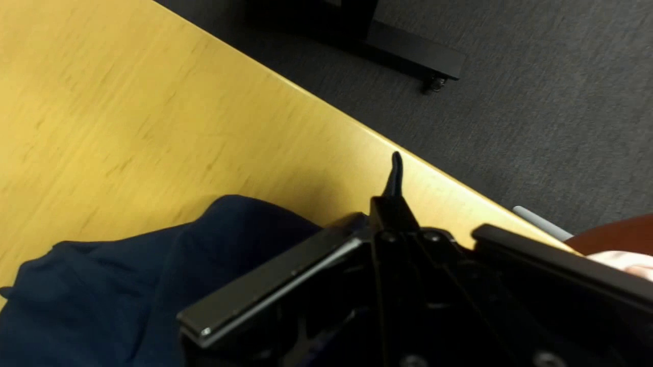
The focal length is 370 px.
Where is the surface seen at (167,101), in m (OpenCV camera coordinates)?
(-0.130, -0.067, 0.306)

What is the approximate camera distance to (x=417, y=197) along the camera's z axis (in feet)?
1.002

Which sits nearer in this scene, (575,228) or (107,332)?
(107,332)

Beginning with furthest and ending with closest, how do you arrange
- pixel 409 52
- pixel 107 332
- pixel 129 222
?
pixel 409 52 → pixel 129 222 → pixel 107 332

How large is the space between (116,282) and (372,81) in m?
0.903

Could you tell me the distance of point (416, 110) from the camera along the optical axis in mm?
1048

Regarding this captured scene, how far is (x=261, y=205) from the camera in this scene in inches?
11.06

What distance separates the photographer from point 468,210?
0.305 meters

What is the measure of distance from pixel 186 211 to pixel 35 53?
7.09 inches

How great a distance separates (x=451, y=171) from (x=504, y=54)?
1.193 feet

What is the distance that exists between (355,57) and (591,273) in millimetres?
1022

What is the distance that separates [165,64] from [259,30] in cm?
83.2

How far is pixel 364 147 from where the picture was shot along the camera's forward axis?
306mm

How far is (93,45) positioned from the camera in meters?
0.307

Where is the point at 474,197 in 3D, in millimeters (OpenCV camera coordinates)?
(121, 10, 305)

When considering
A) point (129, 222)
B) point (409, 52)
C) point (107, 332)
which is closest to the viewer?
point (107, 332)

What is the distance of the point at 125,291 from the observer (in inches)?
10.65

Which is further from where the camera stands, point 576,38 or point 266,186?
point 576,38

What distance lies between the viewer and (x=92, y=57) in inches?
12.08

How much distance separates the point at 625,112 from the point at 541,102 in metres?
0.236

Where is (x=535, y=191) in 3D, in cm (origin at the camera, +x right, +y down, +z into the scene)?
(58.1, 2.1, 104.0)

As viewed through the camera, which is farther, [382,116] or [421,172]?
[382,116]

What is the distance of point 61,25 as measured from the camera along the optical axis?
12.13 inches
